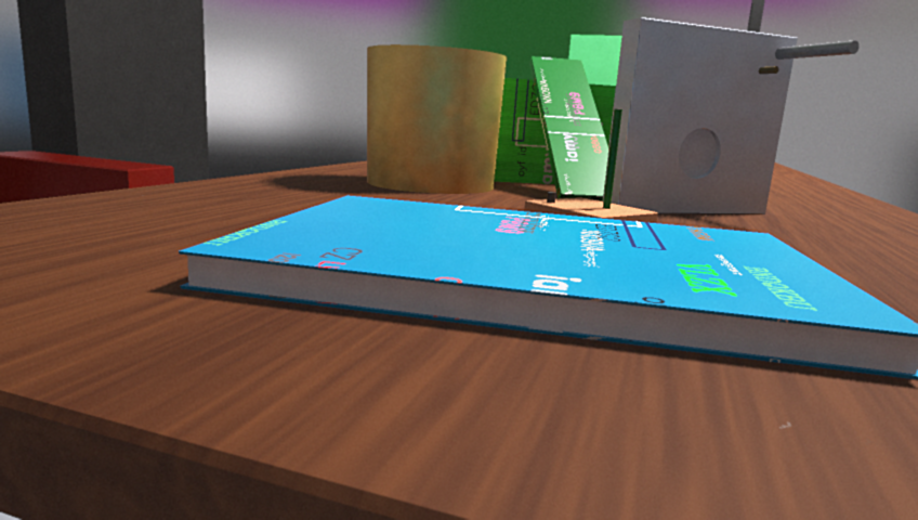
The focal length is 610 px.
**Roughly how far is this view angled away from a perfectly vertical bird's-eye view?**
76 deg

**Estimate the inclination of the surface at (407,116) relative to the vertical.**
2 deg

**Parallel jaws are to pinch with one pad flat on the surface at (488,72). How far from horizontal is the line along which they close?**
1 deg

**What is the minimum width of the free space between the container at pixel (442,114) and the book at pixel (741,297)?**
0.13 meters

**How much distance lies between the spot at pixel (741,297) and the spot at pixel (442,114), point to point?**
0.31 meters

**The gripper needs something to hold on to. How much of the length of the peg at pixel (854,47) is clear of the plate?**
0.06 meters

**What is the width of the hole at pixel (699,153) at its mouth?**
0.04 meters

